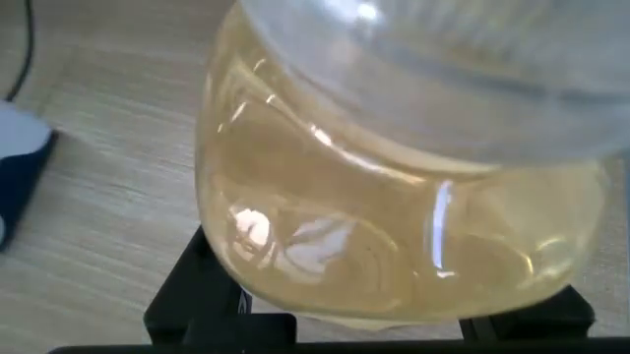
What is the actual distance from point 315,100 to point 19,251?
0.245 m

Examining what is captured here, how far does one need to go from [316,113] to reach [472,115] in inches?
4.20

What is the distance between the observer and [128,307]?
21.8 cm

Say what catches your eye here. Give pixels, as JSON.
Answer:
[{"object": "bottle", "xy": [395, 187]}]

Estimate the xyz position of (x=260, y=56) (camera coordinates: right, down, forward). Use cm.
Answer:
(-3.5, -7.9, 21.3)

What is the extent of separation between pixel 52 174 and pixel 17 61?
0.111 meters

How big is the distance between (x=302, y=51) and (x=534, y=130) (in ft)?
0.540

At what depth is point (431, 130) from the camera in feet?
0.675

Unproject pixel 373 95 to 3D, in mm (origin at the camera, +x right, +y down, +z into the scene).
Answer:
(40, -53, 213)

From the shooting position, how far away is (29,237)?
0.785 ft

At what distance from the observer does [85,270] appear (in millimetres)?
227

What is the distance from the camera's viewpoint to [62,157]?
26.0 centimetres

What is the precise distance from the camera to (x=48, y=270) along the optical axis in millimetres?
227

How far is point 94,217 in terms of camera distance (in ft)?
0.794

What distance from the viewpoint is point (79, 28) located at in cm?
29.8
